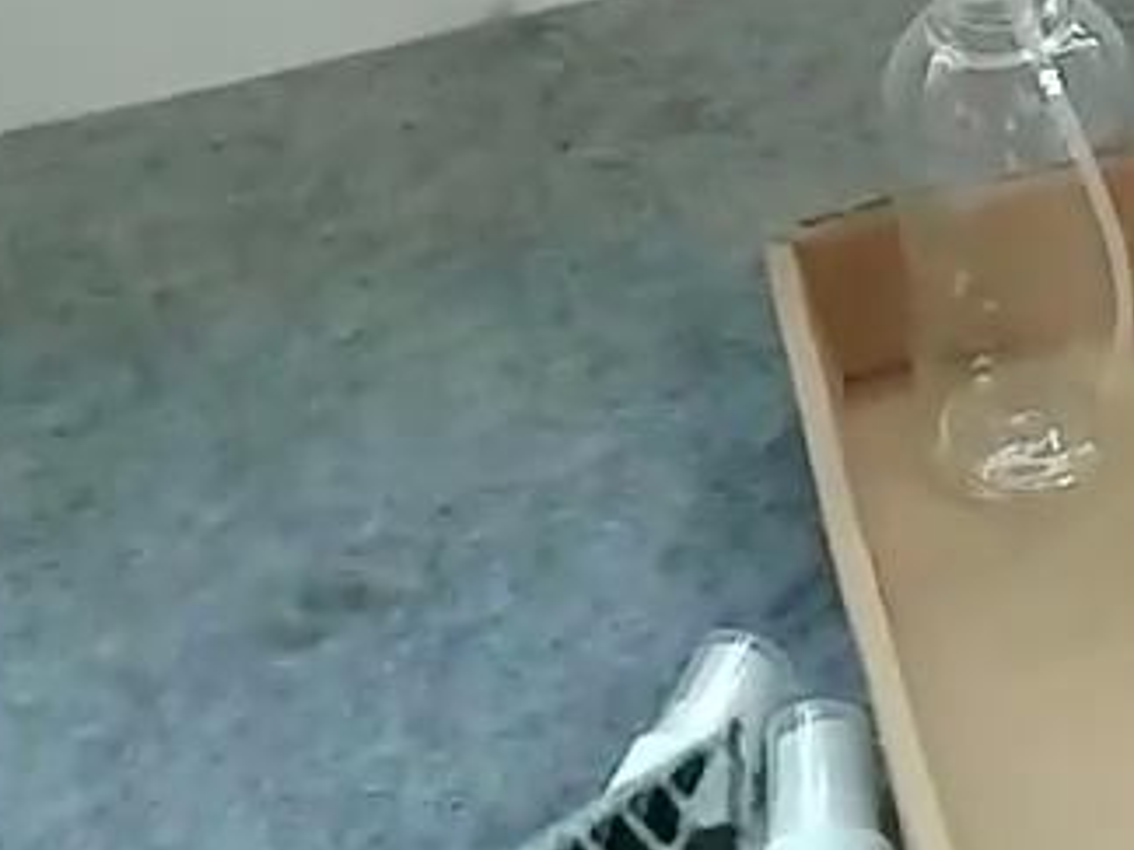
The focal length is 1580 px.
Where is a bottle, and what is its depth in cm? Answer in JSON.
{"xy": [1009, 78], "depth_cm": 24.0}
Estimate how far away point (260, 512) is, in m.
0.34
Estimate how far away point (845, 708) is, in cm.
26.6
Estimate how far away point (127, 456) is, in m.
0.35
